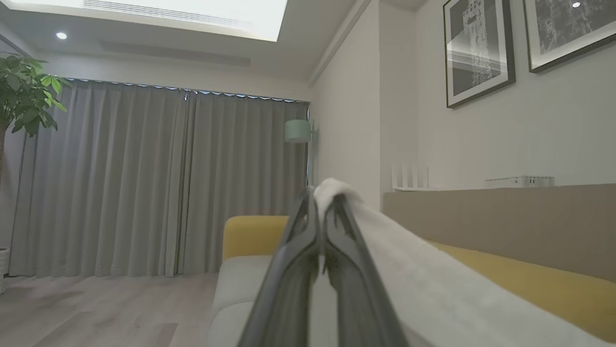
Operator: How far off is the pale wood floor at (64,331) from whoever took this picture?
[A] 187 centimeters
[B] 116 centimeters
Robot: A
Operator: Which of the point at (166,57) and the point at (180,8) is the camera farther from?
[A] the point at (166,57)
[B] the point at (180,8)
Robot: A
Operator: How far from the recessed ceiling light at (61,35) is the pale wood floor at (64,331)?
[A] 132 centimeters
[B] 60 centimeters
[C] 286 centimeters
Robot: C
Operator: Estimate the distance from the camera to the recessed ceiling light at (61,35).
[A] 883 centimeters
[B] 308 centimeters
[C] 521 centimeters
[D] 1495 centimeters
Robot: B
Operator: When you look at this photo, can you tell me which of the two, the point at (42,298) or the point at (173,215), is positioned farther away from the camera that took it?
[A] the point at (42,298)
[B] the point at (173,215)
Robot: B
Operator: Would you say the point at (211,157) or the point at (286,19) is farther from the camera?
[A] the point at (211,157)
[B] the point at (286,19)
Robot: A
Operator: what depth is the point at (578,100) at
[A] 207 centimeters
[B] 101 centimeters
[C] 426 centimeters
Robot: B
Operator: Please compute the straight-line distance between the point at (578,100) and the point at (173,215).
[A] 350 centimeters
[B] 177 centimeters
Robot: A
